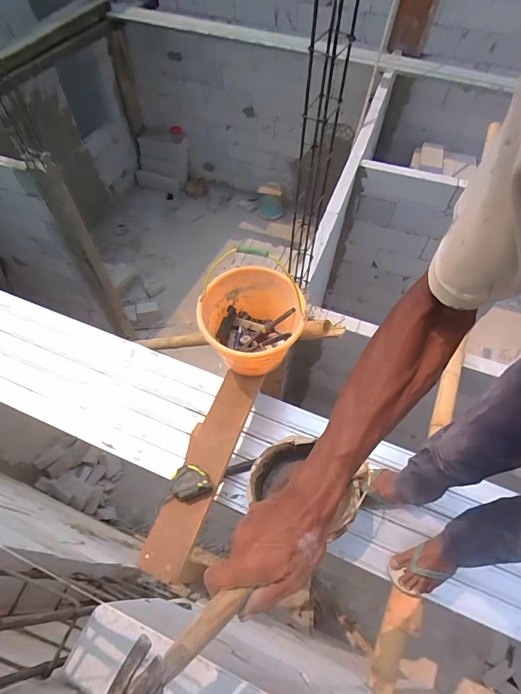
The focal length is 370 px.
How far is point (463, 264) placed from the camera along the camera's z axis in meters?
0.308

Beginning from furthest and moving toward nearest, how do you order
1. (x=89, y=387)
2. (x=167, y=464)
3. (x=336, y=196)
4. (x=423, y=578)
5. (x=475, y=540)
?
(x=336, y=196) → (x=89, y=387) → (x=167, y=464) → (x=423, y=578) → (x=475, y=540)

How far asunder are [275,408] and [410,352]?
942mm

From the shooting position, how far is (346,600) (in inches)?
91.80

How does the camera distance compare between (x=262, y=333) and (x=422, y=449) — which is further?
(x=262, y=333)

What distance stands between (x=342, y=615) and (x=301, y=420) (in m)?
1.715

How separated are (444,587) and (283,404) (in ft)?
2.252

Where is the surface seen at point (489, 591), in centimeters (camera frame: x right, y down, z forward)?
(62.8, 67.2, 102.1)

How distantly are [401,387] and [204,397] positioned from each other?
1004 mm

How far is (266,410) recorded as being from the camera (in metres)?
1.282

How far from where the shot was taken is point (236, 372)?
3.671 ft

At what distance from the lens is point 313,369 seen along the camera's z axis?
6.454 ft

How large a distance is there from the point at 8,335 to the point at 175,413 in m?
0.809

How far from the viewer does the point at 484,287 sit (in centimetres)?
31.2

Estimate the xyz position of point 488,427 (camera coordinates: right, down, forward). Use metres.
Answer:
(0.414, 0.147, 0.675)

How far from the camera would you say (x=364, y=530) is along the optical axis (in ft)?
3.617

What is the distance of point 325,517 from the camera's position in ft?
1.226

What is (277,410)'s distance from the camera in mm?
1291

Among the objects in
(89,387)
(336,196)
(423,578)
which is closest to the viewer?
(423,578)

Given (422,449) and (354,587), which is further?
(354,587)

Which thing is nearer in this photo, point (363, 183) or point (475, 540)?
point (475, 540)

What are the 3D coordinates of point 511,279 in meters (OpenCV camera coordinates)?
(0.202, -0.054, 0.298)

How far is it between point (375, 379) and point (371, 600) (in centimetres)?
256.0
